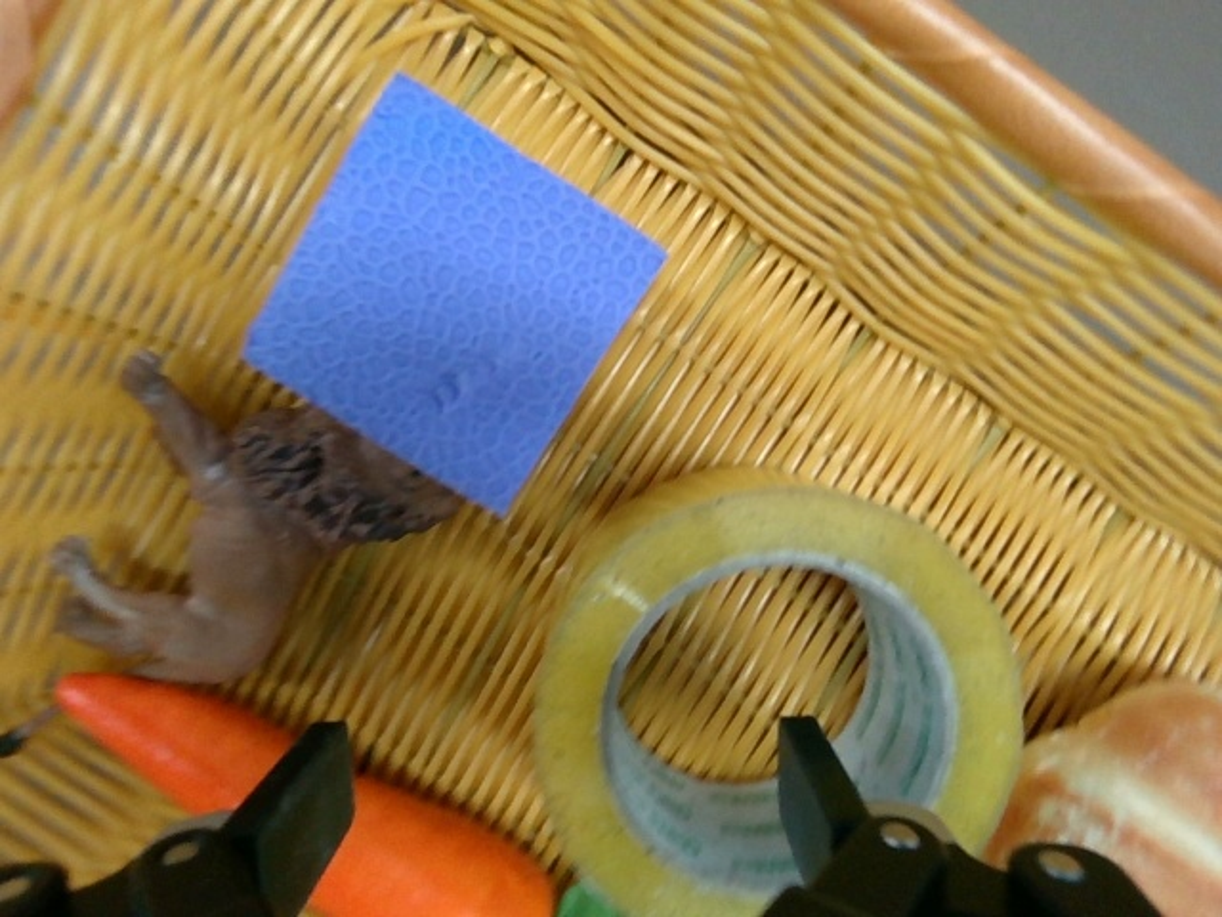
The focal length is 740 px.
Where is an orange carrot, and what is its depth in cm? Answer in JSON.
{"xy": [424, 858], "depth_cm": 18.8}
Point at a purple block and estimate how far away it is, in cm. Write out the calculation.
Position in the image: (451, 287)
Edge pixels: (362, 432), (534, 161)
Apparent size = √((534 - 362)² + (432 - 161)²) = 321 px
Actual size ≈ 5.9 cm
Depth = focal length × actual size / apparent size = 740 × 5.9 / 321 = 13.6 cm
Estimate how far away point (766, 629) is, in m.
0.21
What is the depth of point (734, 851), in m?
0.19
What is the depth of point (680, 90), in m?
0.17
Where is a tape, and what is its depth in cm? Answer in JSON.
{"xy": [573, 709], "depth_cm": 16.3}
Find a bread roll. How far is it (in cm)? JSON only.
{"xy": [1125, 784], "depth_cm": 18.1}
